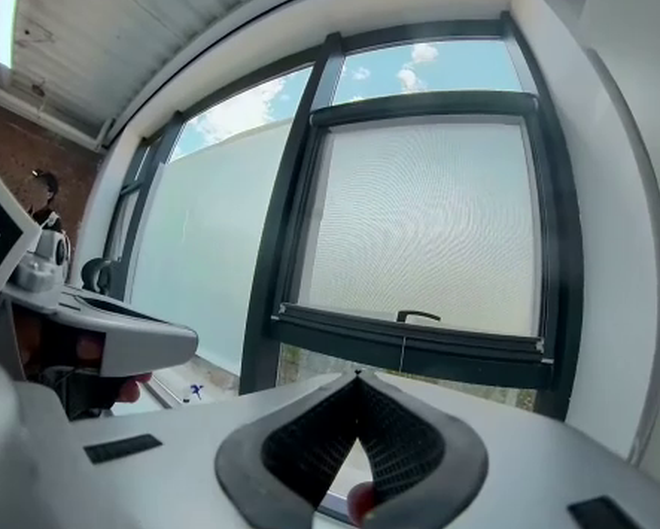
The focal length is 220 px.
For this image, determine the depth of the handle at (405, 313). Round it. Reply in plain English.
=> The depth is 61 centimetres.
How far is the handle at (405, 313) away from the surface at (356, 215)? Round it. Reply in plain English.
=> Estimated: 37 centimetres.
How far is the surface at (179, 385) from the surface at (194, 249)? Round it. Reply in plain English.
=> About 78 centimetres, straight-line.
